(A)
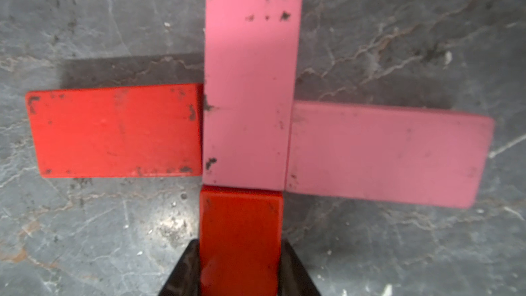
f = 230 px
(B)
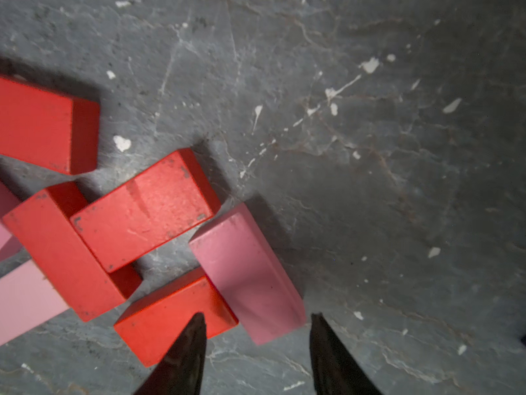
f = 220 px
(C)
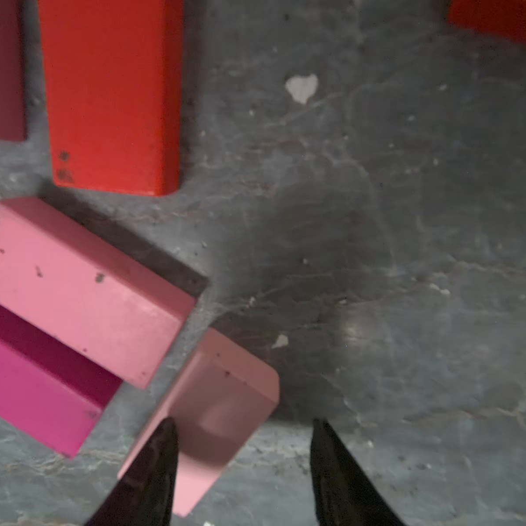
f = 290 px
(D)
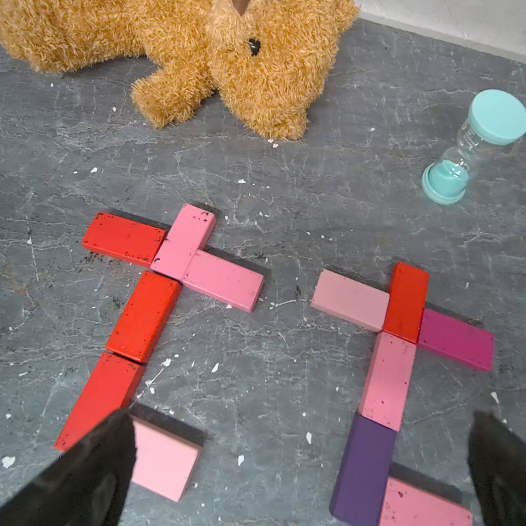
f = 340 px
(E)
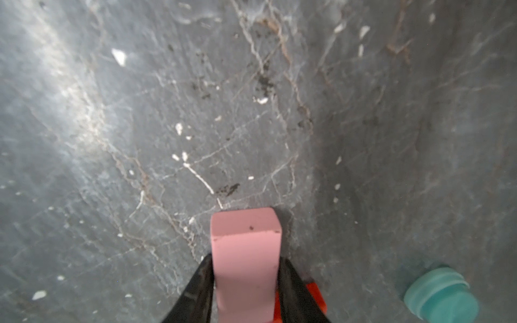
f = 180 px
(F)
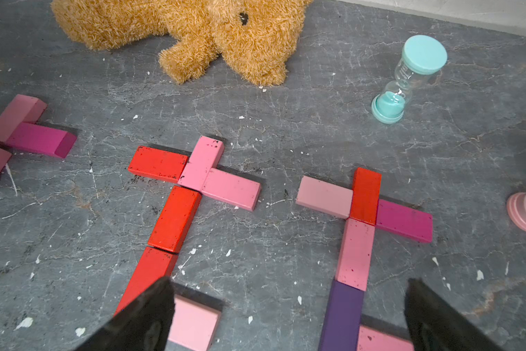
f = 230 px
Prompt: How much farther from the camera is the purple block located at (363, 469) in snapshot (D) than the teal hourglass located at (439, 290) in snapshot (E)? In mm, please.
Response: 109

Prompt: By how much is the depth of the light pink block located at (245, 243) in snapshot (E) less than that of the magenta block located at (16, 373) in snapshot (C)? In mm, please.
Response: 24

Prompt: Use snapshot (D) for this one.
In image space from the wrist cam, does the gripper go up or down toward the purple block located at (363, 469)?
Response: down

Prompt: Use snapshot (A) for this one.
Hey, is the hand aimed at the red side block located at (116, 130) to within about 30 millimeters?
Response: No.

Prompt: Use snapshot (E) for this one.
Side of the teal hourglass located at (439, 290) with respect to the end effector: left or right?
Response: right

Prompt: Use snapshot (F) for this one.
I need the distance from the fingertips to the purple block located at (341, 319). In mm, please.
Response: 158

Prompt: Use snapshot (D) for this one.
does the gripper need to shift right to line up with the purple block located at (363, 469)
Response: Yes.

